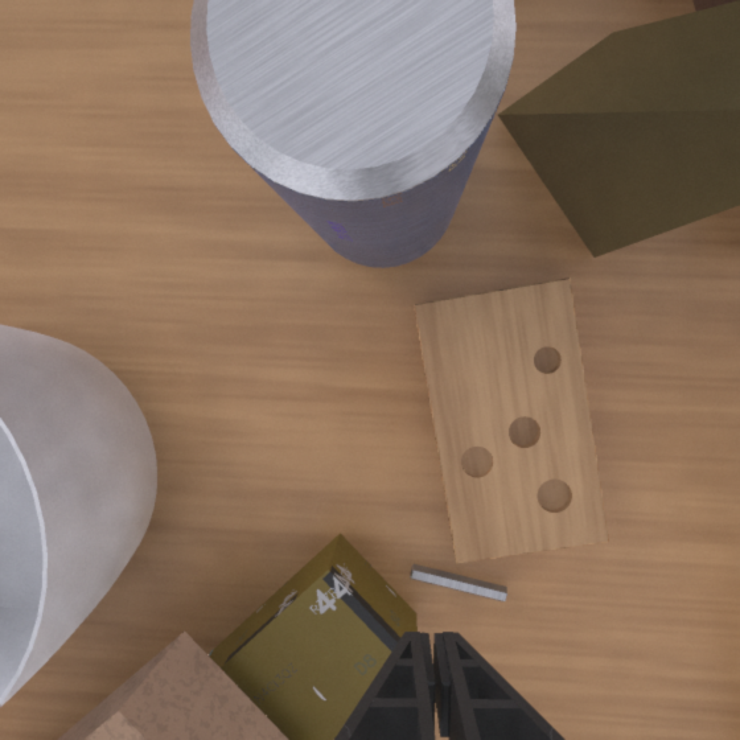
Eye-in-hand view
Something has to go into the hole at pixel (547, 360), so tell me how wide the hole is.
1.0 cm.
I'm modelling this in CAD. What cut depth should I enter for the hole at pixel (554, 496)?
0.4 cm.
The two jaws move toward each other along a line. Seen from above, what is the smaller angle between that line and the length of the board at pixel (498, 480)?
80°.
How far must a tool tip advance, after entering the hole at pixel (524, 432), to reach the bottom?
0.6 cm.
